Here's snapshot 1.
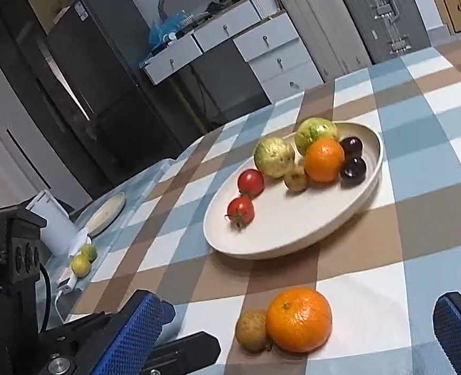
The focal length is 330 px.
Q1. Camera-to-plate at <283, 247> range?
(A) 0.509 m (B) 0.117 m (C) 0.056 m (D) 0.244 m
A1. (D) 0.244 m

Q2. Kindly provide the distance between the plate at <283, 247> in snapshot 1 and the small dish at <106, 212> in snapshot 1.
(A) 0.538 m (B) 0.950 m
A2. (B) 0.950 m

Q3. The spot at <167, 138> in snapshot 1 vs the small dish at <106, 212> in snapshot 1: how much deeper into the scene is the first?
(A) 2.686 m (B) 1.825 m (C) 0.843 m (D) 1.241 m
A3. (D) 1.241 m

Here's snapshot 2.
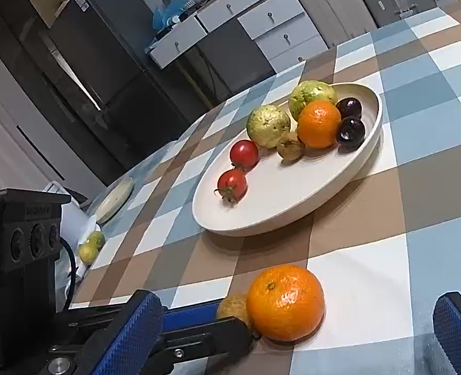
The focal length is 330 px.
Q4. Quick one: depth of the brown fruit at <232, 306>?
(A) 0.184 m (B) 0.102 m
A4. (A) 0.184 m

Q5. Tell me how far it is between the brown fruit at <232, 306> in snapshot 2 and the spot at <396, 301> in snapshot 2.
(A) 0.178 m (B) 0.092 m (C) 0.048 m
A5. (B) 0.092 m

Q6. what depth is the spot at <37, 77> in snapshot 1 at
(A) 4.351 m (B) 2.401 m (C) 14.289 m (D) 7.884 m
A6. (B) 2.401 m

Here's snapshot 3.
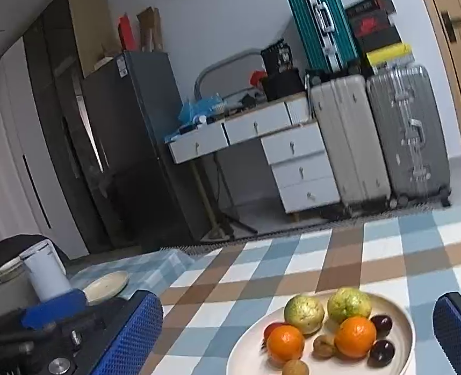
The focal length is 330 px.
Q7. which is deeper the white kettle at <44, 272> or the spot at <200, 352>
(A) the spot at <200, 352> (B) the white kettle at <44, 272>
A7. (B) the white kettle at <44, 272>

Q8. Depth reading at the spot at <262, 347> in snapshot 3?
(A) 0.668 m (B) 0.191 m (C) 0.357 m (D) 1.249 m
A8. (C) 0.357 m

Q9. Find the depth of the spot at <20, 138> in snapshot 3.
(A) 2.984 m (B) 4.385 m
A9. (A) 2.984 m

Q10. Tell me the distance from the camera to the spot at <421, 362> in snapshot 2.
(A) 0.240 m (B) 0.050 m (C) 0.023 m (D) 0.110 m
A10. (D) 0.110 m

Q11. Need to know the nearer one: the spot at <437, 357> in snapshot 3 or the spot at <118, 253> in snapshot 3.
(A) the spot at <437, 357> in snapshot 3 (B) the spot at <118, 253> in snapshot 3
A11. (A) the spot at <437, 357> in snapshot 3

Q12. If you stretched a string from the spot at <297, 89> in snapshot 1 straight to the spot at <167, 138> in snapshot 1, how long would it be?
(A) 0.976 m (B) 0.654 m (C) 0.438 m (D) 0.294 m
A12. (A) 0.976 m

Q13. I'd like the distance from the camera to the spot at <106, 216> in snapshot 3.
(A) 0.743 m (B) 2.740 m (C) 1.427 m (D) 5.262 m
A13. (B) 2.740 m

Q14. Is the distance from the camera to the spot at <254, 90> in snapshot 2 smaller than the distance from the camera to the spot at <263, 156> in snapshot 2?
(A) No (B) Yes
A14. (A) No

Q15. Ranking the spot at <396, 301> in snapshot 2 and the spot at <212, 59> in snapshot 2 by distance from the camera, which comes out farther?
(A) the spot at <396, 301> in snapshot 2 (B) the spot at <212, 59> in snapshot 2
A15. (B) the spot at <212, 59> in snapshot 2

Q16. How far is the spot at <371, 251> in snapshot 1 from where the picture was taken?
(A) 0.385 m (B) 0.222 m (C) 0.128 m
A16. (B) 0.222 m

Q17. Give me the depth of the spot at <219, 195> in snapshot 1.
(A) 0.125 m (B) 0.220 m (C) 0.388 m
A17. (C) 0.388 m

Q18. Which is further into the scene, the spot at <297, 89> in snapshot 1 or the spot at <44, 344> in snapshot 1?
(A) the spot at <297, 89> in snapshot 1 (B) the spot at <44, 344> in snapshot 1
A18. (A) the spot at <297, 89> in snapshot 1

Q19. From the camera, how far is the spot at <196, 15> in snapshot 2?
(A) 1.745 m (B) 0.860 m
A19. (A) 1.745 m

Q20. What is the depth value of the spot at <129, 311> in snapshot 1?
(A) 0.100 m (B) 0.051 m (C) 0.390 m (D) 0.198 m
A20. (A) 0.100 m

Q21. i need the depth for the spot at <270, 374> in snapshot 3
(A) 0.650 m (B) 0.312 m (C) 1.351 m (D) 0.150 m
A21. (B) 0.312 m

